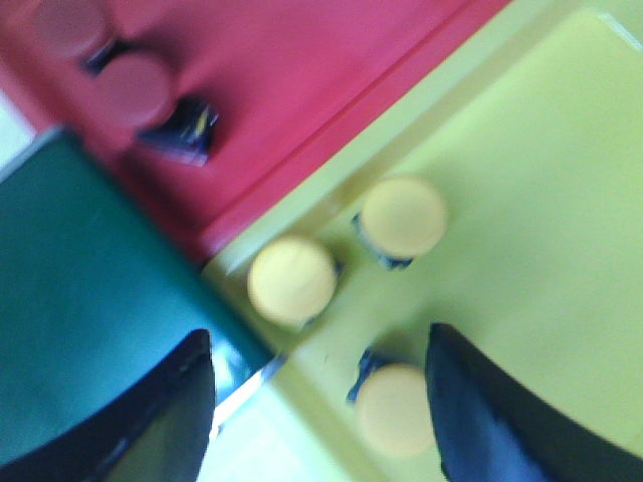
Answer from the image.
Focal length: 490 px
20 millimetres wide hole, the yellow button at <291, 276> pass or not No.
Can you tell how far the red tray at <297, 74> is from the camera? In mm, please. ~304 millimetres.
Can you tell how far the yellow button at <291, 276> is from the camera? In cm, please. ~21.6 centimetres.
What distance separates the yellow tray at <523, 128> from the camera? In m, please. ~0.294 metres.
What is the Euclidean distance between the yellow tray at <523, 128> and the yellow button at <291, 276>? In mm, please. ~174 millimetres.
